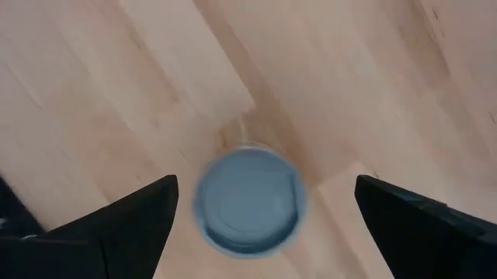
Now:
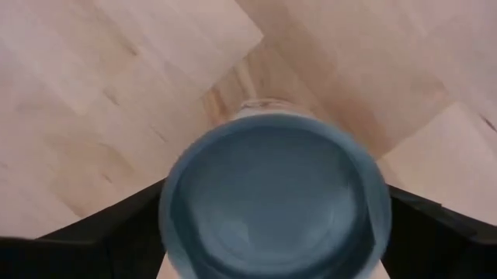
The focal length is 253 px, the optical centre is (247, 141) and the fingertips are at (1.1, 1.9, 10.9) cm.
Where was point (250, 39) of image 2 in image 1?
[246, 102]
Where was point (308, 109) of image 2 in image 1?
[277, 151]
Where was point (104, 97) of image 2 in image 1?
[152, 125]
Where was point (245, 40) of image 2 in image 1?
[243, 103]
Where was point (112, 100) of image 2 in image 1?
[156, 127]
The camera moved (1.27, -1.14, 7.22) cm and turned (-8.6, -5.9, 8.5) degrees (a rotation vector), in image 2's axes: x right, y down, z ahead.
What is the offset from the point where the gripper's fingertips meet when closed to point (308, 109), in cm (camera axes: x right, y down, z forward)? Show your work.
Match in image 1: (277, 151)
Lens distortion: small
Corrected for the turn = (277, 151) rotated by (8.6, 5.9, -8.5) degrees = (302, 106)
Shift in x = 302 - 308 = -6 px, too small to triangulate
Estimated depth ~ 11.7 cm
Right of the camera = (x - centre x) * depth / focal length = (308 - 247) * 11.7 / 253 = 2.8 cm
Down from the camera = (y - centre y) * depth / focal length = (109 - 141) * 11.7 / 253 = -1.5 cm
Offset = (right, down, depth) - fingertips = (2.8, -1.5, 11.7) - (1.1, 1.9, 10.9) = (1.7, -3.4, 0.8) cm
Between the fingers? no
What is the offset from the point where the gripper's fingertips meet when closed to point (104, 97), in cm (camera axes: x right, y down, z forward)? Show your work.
Match in image 1: (152, 125)
Lens distortion: small
Corrected for the turn = (152, 125) rotated by (8.6, 5.9, -8.5) degrees = (175, 100)
Shift in x = 175 - 104 = 71 px
Pixels from centre = 175 - 247 = -72 px
Depth = (focal length * move right - pixels from centre * move ahead) / shift = (253 * 1.27 - (-72) * 7.22) / 71 = (321.31 - (-519.84)) / 71 = 841.15 / 71 = 11.8 cm
Right of the camera = (x - centre x) * depth / focal length = (104 - 247) * 11.8 / 253 = -6.7 cm
Down from the camera = (y - centre y) * depth / focal length = (97 - 141) * 11.8 / 253 = -2.1 cm
Offset = (right, down, depth) - fingertips = (-6.7, -2.1, 11.8) - (1.1, 1.9, 10.9) = (-7.8, -4.0, 0.9) cm
Between the fingers? no
